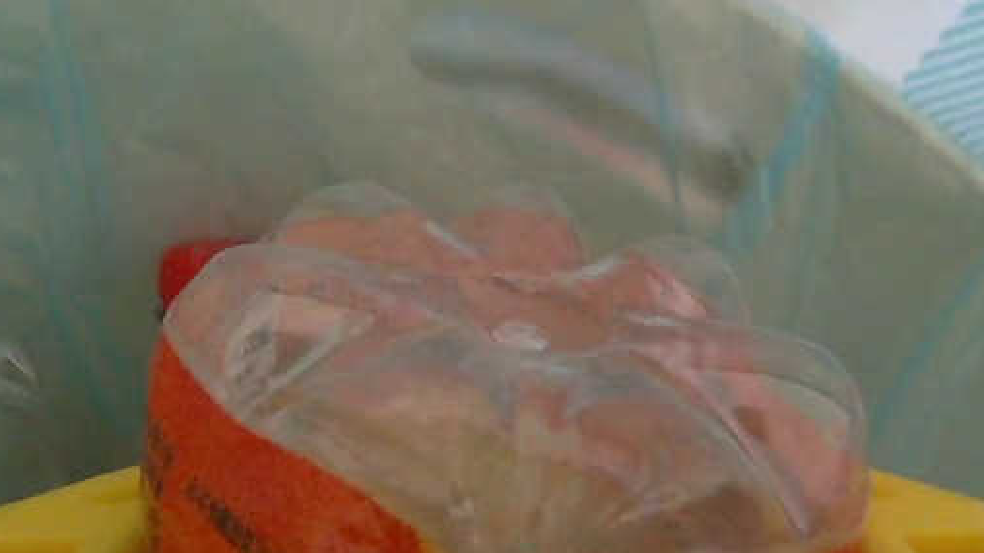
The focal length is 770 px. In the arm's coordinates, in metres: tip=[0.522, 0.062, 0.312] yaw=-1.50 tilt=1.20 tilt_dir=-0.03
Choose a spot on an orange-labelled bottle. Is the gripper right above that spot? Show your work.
Orange-labelled bottle: pixel (509, 396)
Where the gripper would land: (484, 492)
Error right in the picture ≈ -0.006 m (measured parallel to the ground, though from here the point appears right of the landing spot)
Error up in the picture ≈ -0.006 m (measured parallel to the ground, though from here the point appears above the landing spot)
Picture right, in the arm's axes = (cos(yaw), sin(yaw)) = (cos(-1.50), sin(-1.50)) = (0.071, -0.997)
Picture up, in the arm's axes = (-sin(yaw), cos(yaw)) = (0.997, 0.071)
Move = error right · picture right + error up · picture up = -0.006 · (0.071, -0.997) + (-0.006) · (0.997, 0.071) = (-0.006, 0.006) m
Target = tip + move = (0.522, 0.062) + (-0.006, 0.006) = (0.516, 0.068) m
Distance to move = √((-0.006)² + 0.006²) = 0.008 m
Lined up (within 0.02 m)? 0.008 < 0.02, so yes
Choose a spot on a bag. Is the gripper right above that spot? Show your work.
Bag: pixel (43, 125)
Where the gripper would land: (484, 492)
Error right in the picture ≈ -0.087 m
Error up in the picture ≈ 0.086 m
Picture right, in the arm's axes = (cos(yaw), sin(yaw)) = (cos(-1.50), sin(-1.50)) = (0.071, -0.997)
Picture up, in the arm's axes = (-sin(yaw), cos(yaw)) = (0.997, 0.071)
Move = error right · picture right + error up · picture up = -0.087 · (0.071, -0.997) + 0.086 · (0.997, 0.071) = (0.080, 0.093) m
Target = tip + move = (0.522, 0.062) + (0.080, 0.093) = (0.602, 0.155) m
Distance to move = √(0.080² + 0.093²) = 0.123 m
Lined up (within 0.02 m)? 0.123 ≥ 0.02, so no
